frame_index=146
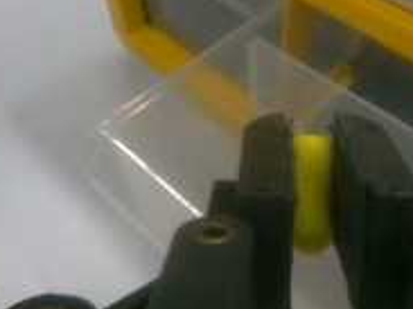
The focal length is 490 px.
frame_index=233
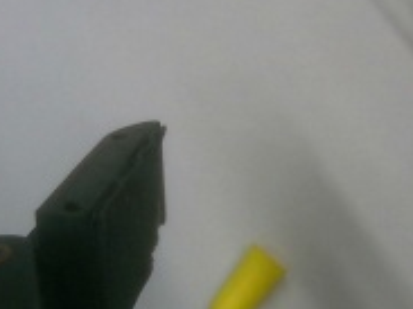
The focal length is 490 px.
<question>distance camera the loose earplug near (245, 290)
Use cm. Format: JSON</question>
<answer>{"value_cm": 13.7}</answer>
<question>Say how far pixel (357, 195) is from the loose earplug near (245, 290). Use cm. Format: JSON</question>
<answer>{"value_cm": 4.5}</answer>
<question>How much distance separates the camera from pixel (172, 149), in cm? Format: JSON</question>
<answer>{"value_cm": 16.0}</answer>
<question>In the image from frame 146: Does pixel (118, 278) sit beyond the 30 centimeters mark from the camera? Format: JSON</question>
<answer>{"value": false}</answer>
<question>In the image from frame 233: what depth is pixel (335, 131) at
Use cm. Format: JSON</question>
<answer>{"value_cm": 15.5}</answer>
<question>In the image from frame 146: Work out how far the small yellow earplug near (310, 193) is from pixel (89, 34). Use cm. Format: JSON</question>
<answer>{"value_cm": 29.0}</answer>
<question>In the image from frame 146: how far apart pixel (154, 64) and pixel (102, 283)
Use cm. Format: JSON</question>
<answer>{"value_cm": 13.7}</answer>
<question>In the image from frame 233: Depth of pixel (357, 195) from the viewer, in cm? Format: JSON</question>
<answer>{"value_cm": 14.9}</answer>
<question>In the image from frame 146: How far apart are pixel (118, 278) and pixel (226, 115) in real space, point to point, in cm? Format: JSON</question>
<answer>{"value_cm": 9.6}</answer>
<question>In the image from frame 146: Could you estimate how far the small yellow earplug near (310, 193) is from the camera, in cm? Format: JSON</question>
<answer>{"value_cm": 9.7}</answer>
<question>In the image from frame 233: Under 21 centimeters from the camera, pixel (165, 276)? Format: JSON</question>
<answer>{"value": true}</answer>
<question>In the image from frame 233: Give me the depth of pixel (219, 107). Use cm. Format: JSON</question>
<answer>{"value_cm": 16.1}</answer>
